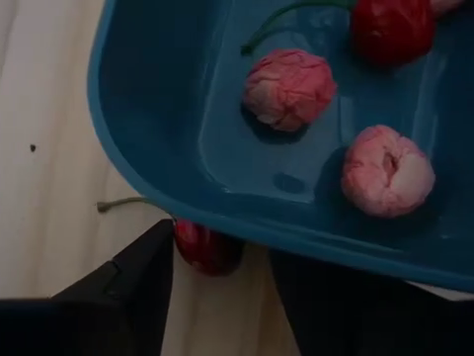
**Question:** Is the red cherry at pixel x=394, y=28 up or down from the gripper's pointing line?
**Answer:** Move the gripper up.

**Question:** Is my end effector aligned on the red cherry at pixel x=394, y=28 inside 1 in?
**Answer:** no

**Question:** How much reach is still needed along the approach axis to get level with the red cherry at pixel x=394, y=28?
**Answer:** Still 12 mm.

